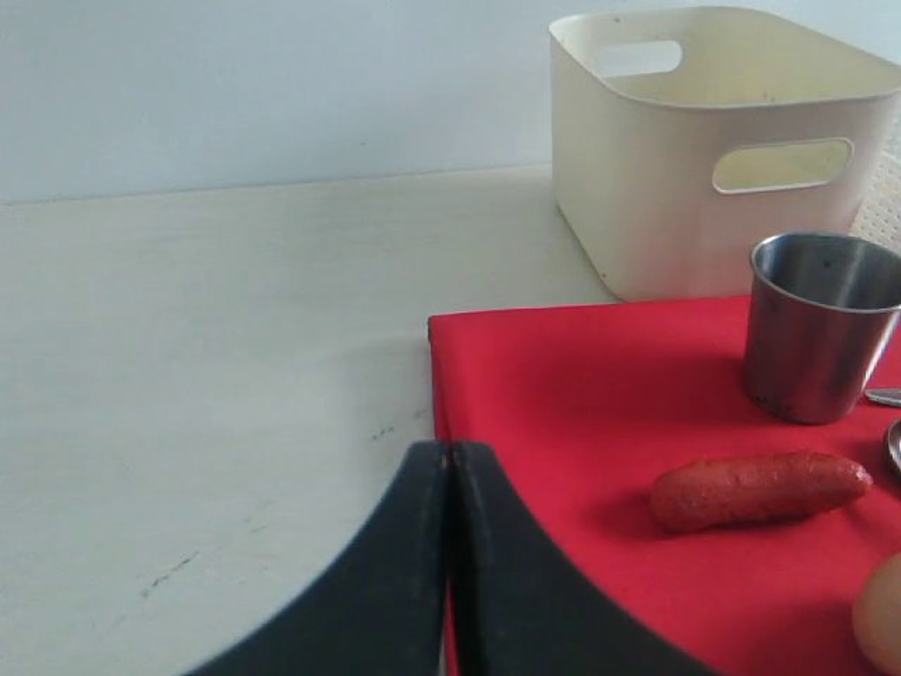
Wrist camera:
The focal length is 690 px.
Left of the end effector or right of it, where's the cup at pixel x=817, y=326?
right
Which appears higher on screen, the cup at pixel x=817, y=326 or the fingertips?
the cup at pixel x=817, y=326
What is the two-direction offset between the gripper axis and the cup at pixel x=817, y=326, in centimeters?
right 18 cm, then down 6 cm
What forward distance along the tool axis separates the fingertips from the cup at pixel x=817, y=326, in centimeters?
22 cm
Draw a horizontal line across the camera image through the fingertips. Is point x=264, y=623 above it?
no
